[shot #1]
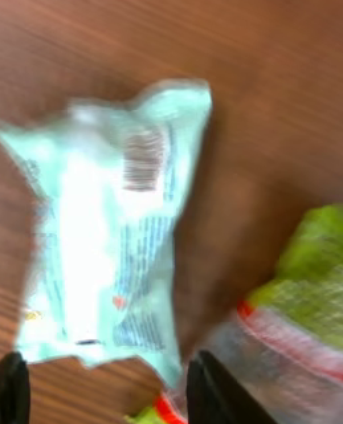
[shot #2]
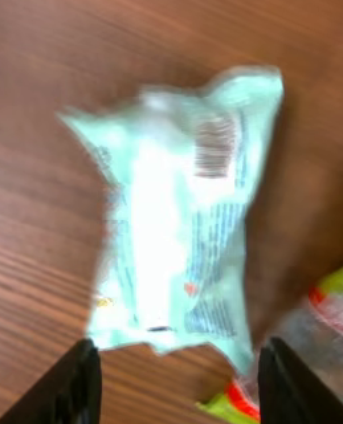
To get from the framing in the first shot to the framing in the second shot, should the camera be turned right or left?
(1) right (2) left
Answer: 2
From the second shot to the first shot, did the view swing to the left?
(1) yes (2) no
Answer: 2
